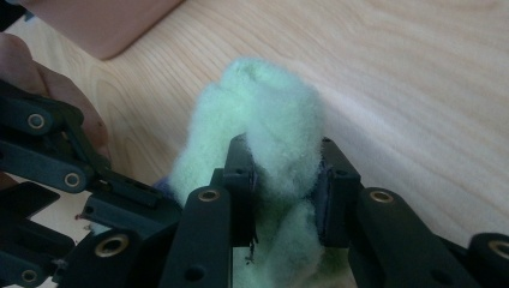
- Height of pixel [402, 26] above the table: 0 inches
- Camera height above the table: 5 inches
